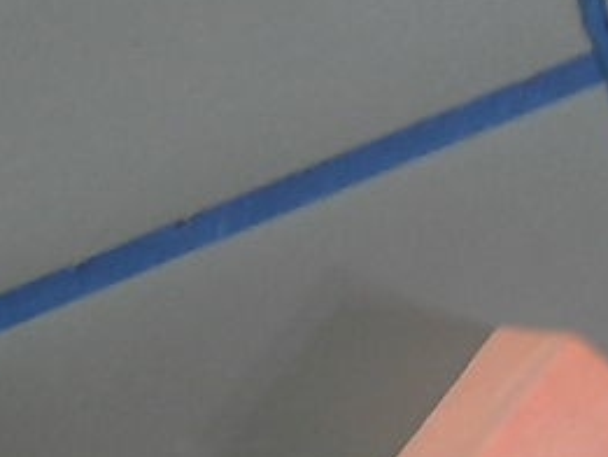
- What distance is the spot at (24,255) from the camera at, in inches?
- Close to 12 inches.
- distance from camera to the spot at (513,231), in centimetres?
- The depth is 32 centimetres.
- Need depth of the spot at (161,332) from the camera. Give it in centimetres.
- That's 31 centimetres.
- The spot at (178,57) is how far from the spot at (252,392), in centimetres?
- Close to 10 centimetres.
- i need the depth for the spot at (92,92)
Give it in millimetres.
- Close to 308 millimetres.
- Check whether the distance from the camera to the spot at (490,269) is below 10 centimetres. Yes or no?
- no
